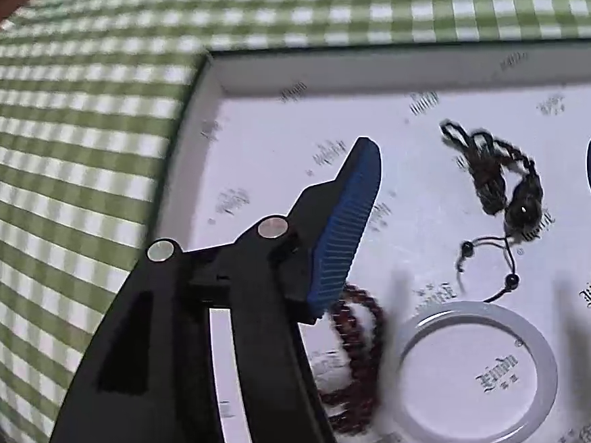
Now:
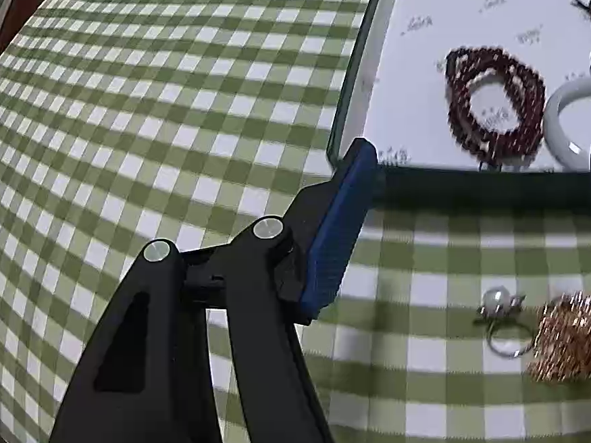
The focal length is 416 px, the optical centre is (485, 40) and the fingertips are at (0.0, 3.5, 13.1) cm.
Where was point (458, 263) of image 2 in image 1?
out of view
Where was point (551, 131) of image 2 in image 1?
[388, 396]
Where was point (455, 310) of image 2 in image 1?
out of view
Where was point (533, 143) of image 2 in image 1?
[365, 412]
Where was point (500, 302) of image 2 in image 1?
out of view
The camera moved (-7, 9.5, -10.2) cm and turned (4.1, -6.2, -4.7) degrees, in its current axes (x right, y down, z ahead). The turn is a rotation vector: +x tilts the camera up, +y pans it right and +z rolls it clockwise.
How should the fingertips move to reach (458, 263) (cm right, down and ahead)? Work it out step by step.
In image 1: out of view, so can't triangulate
Estimated depth ≈ 15.8 cm
Right of the camera ≈ -1.1 cm
Down from the camera ≈ 9.5 cm
From the fingertips = (right, down, depth) − fingertips = (-1.1, 9.5, 15.8) − (0.0, 3.5, 13.1) = (-1.1, 6.0, 2.7) cm
Between the fingers? no
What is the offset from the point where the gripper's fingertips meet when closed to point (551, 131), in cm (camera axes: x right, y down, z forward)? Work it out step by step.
In image 1: (388, 396)
Lens distortion: too large to triangulate
Estimated depth ≈ 20.7 cm
Right of the camera = (x − centre x) × depth / focal length = (551 − 485) × 20.7 / 416 = 3.3 cm
Down from the camera = (y − centre y) × depth / focal length = (131 − 40) × 20.7 / 416 = 4.5 cm
From the fingertips = (right, down, depth) − fingertips = (3.3, 4.5, 20.7) − (0.0, 3.5, 13.1) = (3.3, 1.0, 7.6) cm
Between the fingers? no
